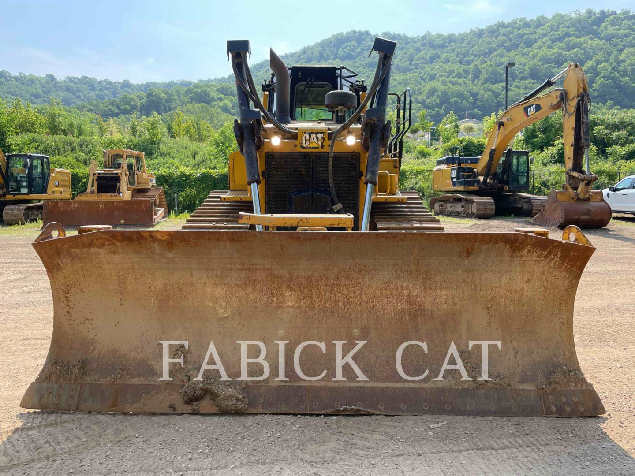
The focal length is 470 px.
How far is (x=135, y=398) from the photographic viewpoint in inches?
108

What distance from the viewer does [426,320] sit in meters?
2.89

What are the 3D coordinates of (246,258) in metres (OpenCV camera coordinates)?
(-0.43, 0.13, 2.85)

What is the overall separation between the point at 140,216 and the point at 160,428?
47.3 ft

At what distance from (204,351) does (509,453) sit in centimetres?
178

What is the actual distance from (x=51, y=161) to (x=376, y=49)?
123ft

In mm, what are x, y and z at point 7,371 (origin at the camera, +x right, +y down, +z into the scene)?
(-2304, 994, 3463)

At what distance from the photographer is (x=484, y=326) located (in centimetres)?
287

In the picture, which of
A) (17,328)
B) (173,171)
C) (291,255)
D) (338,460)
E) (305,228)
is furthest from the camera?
(173,171)

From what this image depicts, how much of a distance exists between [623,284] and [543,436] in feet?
17.7

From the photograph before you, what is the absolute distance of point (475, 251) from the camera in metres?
2.81

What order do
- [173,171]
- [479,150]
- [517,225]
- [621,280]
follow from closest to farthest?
1. [621,280]
2. [517,225]
3. [173,171]
4. [479,150]

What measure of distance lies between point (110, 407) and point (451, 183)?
18479mm

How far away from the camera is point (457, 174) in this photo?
1923 centimetres

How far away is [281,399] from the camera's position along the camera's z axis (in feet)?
8.97

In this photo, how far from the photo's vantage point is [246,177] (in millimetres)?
4855

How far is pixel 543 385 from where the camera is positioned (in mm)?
2746

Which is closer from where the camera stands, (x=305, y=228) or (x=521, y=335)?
(x=521, y=335)

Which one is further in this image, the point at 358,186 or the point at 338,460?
the point at 358,186

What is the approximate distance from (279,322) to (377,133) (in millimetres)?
2386

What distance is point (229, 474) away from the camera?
2.18 m

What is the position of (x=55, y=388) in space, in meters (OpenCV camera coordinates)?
(-1.55, 0.89, 2.77)

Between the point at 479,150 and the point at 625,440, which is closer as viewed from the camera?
the point at 625,440
